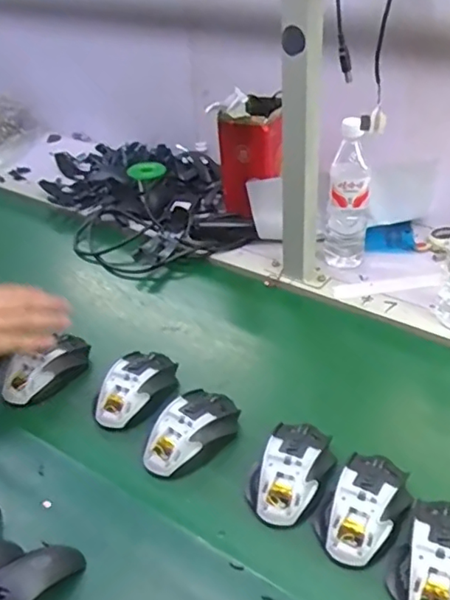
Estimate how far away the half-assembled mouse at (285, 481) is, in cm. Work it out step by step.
Edge pixels: (314, 426), (264, 523)
Actual size ≈ 11.1 cm
Apparent size = √((314 − 264)² + (523 − 426)²) = 109 px
Focal length ≈ 570 px
Depth = focal length × actual size ÷ apparent size = 570 × 11.1 ÷ 109 = 58.0 cm
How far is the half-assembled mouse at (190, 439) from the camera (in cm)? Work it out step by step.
Edge pixels: (146, 470), (227, 396)
Actual size ≈ 11.9 cm
Apparent size = √((227 − 146)² + (470 − 396)²) = 110 px
Depth = focal length × actual size ÷ apparent size = 570 × 11.9 ÷ 110 = 61.7 cm
